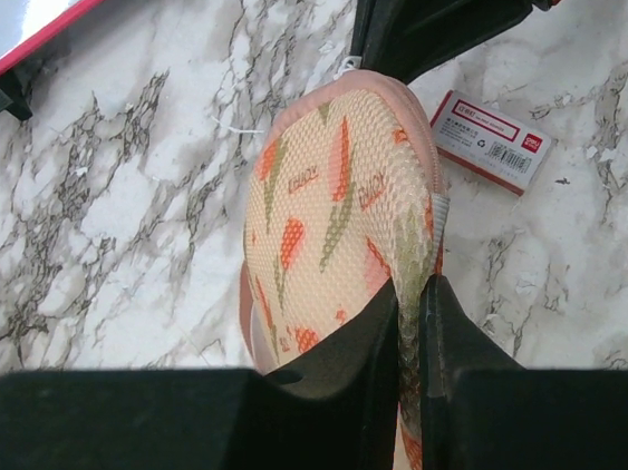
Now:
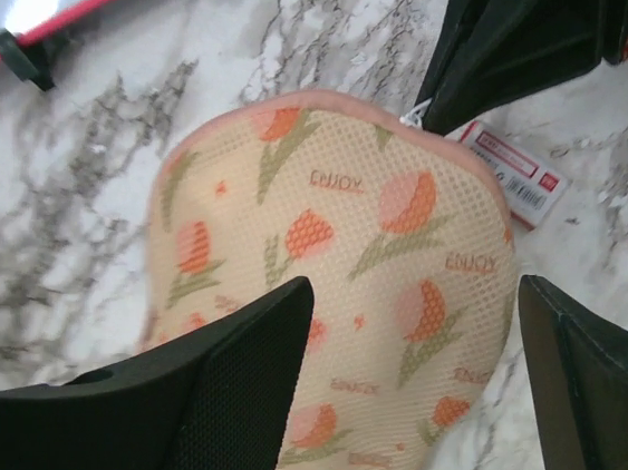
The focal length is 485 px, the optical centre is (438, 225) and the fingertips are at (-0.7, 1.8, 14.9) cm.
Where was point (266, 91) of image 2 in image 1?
[238, 93]
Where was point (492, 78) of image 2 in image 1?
[419, 33]
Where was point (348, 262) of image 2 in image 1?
[317, 251]
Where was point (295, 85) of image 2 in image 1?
[266, 82]
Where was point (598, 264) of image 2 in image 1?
[595, 222]
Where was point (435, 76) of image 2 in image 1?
[360, 35]
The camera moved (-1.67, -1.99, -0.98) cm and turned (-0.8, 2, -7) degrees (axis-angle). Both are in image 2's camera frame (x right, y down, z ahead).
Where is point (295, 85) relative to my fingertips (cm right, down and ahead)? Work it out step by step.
In image 1: (266, 82)
Lens distortion: small
With the camera's turn undone = (266, 82) rotated by (0.8, -2, 7) degrees = (265, 51)
Shift in y = 51 - 85 = -34 px
Pixels from centre = 51 - 225 = -174 px
Depth = (focal length × move down - pixels from centre × move ahead) / shift = (485 × (-1.99) - (-174) × (-0.98)) / (-34) = (-965.15 - 170.52) / (-34) = -1135.67 / (-34) = 33.4 cm
Right of the camera ≈ -10.0 cm
Down from the camera ≈ -9.8 cm
Offset = (right, down, depth) - fingertips = (-10.0, -9.8, 33.4) - (-0.7, 1.8, 14.9) = (-9.3, -11.6, 18.5) cm
Between the fingers? no
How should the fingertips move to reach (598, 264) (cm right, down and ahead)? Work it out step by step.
In image 1: (595, 222)
Lens distortion: small
With the camera's turn undone = (595, 222) rotated by (0.8, -2, 7) degrees = (576, 233)
Shift in y = 233 - 264 = -31 px
Pixels from centre = 233 - 225 = 8 px
Depth = (focal length × move down - pixels from centre × move ahead) / shift = (485 × (-1.99) - 8 × (-0.98)) / (-31) = (-965.15 - (-7.84)) / (-31) = -957.31 / (-31) = 30.9 cm
Right of the camera = (x - centre x) × depth / focal length = (598 - 438) × 30.9 / 485 = 10.2 cm
Down from the camera = (y - centre y) × depth / focal length = (264 - 225) × 30.9 / 485 = 2.5 cm
Offset = (right, down, depth) - fingertips = (10.2, 2.5, 30.9) - (-0.7, 1.8, 14.9) = (10.9, 0.7, 16.0) cm
Between the fingers? no
